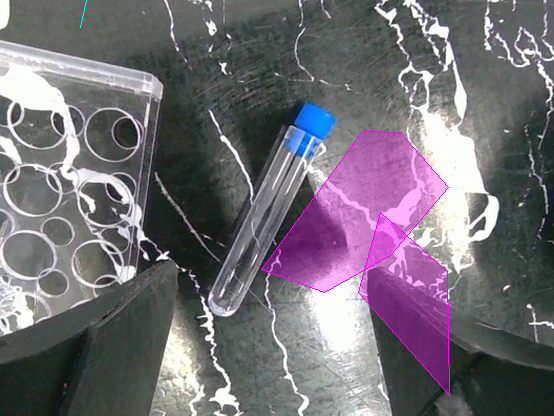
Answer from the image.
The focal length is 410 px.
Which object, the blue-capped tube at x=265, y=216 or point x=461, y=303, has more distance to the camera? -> point x=461, y=303
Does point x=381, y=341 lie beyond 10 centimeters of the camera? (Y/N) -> Y.
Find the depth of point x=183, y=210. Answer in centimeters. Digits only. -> 15.3
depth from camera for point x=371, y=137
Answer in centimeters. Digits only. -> 16.0
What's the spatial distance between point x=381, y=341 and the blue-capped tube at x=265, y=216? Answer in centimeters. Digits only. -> 6.2
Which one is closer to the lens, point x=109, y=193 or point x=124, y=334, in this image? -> point x=124, y=334
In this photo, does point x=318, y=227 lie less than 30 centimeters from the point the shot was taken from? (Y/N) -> Y.
